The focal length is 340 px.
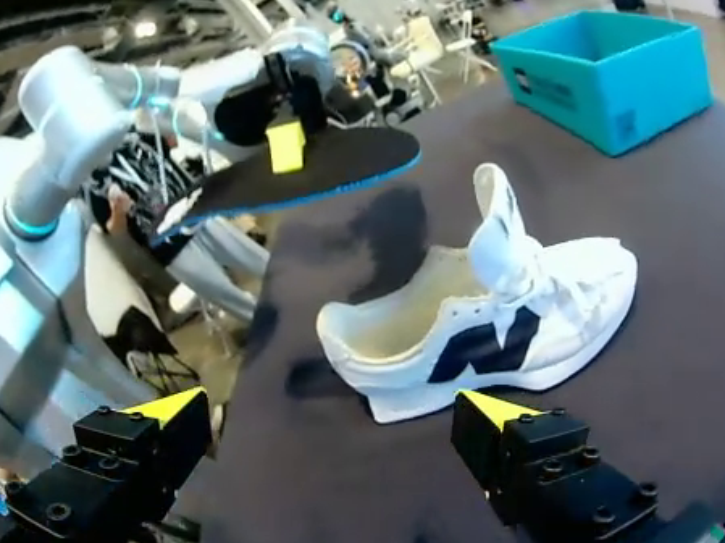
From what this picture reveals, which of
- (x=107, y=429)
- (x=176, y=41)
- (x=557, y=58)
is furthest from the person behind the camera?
(x=176, y=41)

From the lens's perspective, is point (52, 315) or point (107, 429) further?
point (52, 315)

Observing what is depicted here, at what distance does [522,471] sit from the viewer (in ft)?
0.22

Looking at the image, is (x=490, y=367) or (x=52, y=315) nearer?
(x=490, y=367)

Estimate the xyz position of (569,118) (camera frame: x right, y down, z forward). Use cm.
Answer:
(34.4, -24.6, 44.2)

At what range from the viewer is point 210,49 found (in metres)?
5.56

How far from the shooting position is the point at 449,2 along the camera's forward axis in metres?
4.95

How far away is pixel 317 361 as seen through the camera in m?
0.42

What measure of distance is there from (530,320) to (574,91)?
380 millimetres

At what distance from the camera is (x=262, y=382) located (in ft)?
1.45

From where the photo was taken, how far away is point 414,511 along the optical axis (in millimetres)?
229

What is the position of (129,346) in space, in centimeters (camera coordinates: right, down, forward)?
(-129.3, 42.7, 154.9)

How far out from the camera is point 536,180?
43.7cm

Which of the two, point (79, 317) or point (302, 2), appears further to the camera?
point (302, 2)

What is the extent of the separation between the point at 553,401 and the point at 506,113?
60.8cm

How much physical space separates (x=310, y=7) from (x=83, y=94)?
7.25m

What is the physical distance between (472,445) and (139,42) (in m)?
7.87

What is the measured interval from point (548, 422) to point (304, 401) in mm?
346

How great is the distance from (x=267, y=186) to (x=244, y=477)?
1.076 ft

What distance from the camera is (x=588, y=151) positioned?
41.1 centimetres

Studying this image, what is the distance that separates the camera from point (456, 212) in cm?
48.8

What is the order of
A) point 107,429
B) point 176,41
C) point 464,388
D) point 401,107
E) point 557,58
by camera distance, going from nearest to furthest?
point 107,429
point 464,388
point 557,58
point 401,107
point 176,41

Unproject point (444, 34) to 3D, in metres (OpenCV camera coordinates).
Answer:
(1.232, -3.296, 3.836)
